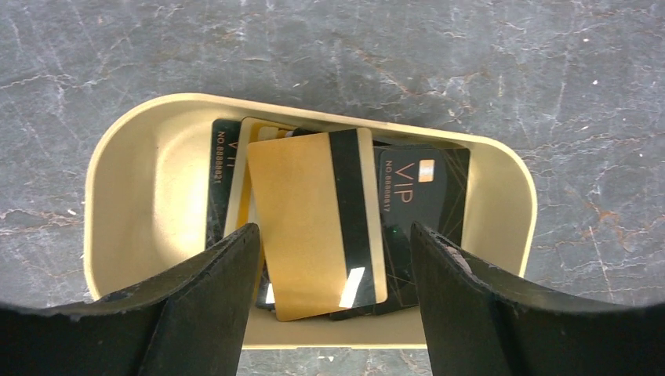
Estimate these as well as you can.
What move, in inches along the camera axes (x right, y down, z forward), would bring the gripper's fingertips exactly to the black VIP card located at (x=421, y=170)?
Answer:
(1.7, -1.1, 0.7)
